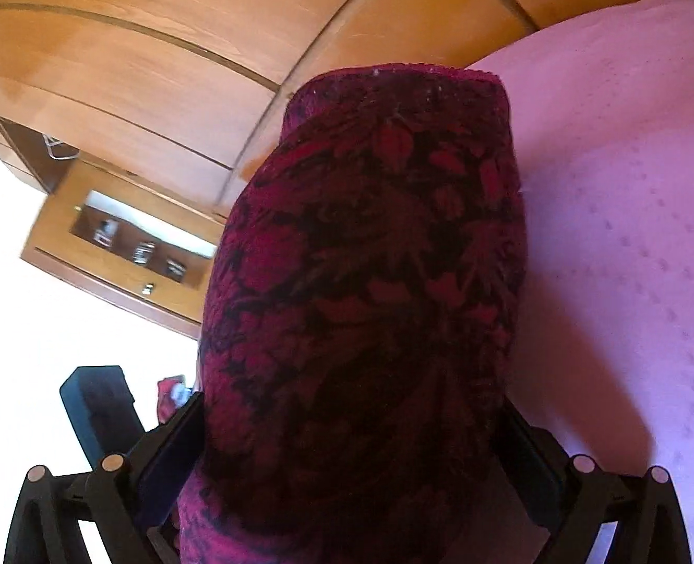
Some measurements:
In this image, the depth of the spot at column 213, row 87 is roughly 57.5 centimeters.
Of the spot at column 152, row 128 and the spot at column 187, row 88, the more remote from the camera is the spot at column 152, row 128.
In camera coordinates, the spot at column 158, row 77 has a depth of 54.1 centimeters.
